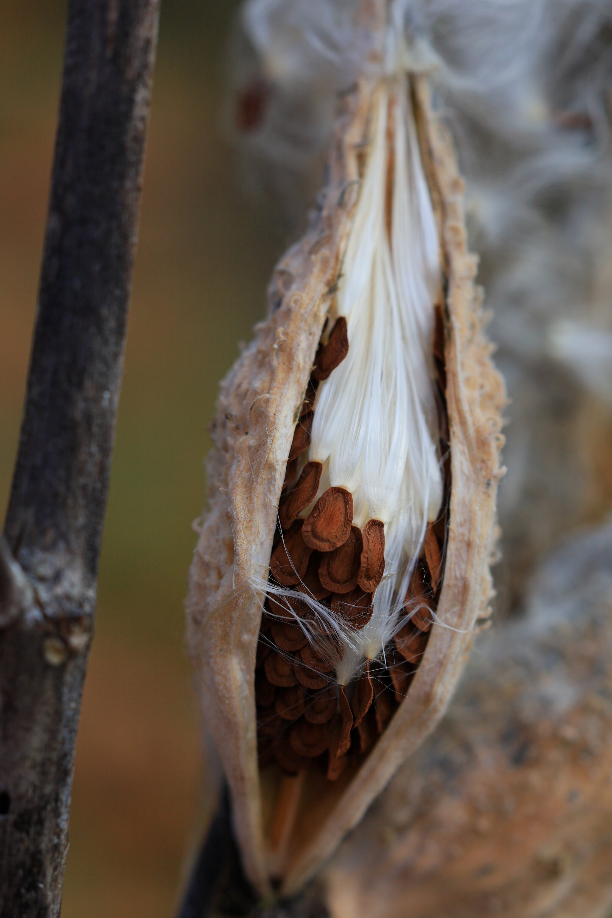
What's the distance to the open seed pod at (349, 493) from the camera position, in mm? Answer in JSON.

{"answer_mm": 114}

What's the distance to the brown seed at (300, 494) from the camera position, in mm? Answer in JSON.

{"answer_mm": 114}

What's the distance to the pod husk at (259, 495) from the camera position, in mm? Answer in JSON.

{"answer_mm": 112}

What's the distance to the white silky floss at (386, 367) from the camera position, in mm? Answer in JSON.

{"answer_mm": 122}

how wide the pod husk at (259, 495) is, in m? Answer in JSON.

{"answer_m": 0.030}

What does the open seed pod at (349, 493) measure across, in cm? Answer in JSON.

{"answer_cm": 2.9}

